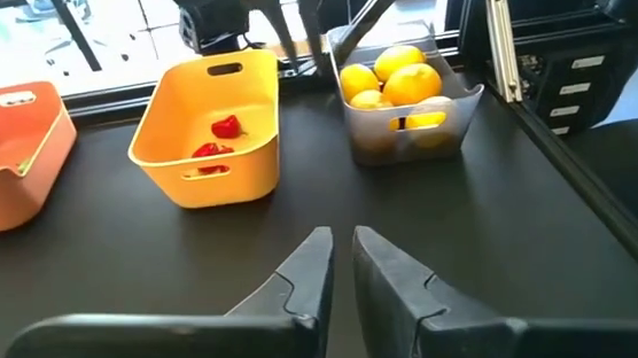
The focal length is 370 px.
the spot at pixel (49, 344) depth (cm): 3.5
far object the spot at pixel (193, 53) vs the spot at pixel (569, 13): spot at pixel (569, 13)
the spot at pixel (61, 9) depth from viewpoint (cm): 165.8
the spot at pixel (522, 166) camera depth (cm): 38.7
d(the spot at pixel (522, 166), the spot at pixel (193, 53)) (cm): 42.2
camera range to the spot at pixel (122, 306) (cm): 31.9
